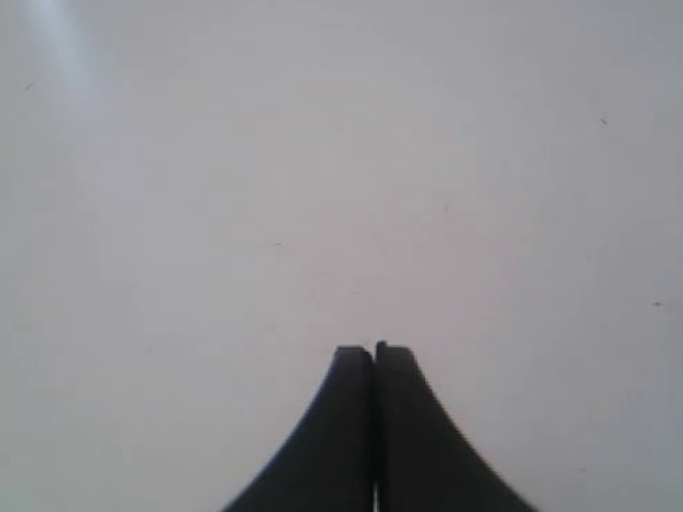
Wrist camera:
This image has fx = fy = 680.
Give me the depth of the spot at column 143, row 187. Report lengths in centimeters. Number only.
36.6

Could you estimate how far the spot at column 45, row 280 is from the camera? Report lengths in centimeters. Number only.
32.5

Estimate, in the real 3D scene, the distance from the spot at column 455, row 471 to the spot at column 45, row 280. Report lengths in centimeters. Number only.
28.8

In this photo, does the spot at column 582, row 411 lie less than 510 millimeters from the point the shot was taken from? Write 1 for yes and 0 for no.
1

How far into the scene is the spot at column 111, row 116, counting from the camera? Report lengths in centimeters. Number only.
41.3

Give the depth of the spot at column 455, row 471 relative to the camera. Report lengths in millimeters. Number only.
80

